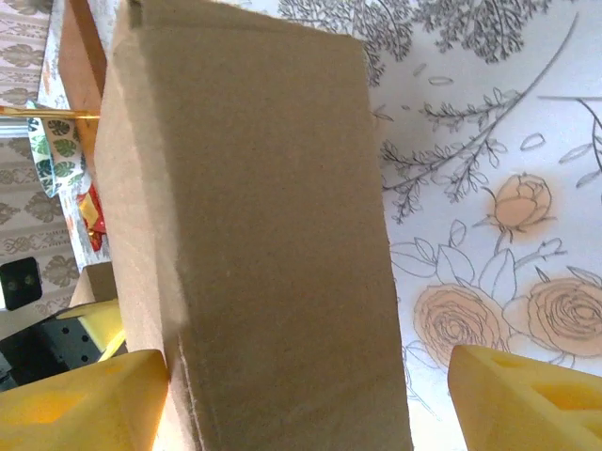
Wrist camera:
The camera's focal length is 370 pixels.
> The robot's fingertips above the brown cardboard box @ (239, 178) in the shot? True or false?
false
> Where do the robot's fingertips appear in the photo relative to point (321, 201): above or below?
below
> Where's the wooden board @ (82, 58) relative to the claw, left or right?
left
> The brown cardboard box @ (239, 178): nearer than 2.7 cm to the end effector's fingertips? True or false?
false
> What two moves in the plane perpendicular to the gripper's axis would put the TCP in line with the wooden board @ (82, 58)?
left 23.2 cm / up 6.9 cm
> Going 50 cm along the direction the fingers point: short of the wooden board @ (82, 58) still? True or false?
false
